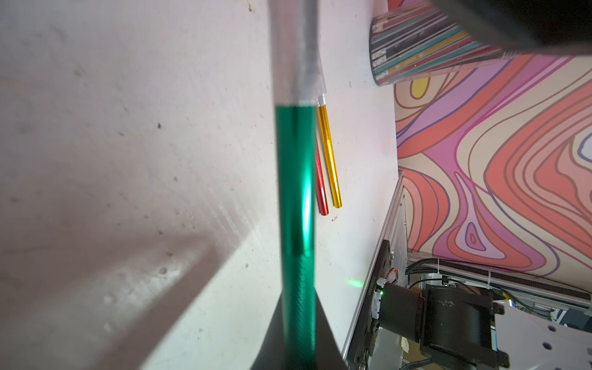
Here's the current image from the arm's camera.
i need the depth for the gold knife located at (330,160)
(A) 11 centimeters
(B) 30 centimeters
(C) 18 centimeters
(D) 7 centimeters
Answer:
(C)
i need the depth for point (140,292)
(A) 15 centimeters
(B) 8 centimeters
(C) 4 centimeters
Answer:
(B)
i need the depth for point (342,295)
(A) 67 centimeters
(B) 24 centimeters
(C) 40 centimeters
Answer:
(B)
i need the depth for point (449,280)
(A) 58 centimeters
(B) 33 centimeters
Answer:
(A)
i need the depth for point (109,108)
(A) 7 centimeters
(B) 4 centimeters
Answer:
(A)
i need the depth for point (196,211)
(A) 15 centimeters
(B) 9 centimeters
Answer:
(B)
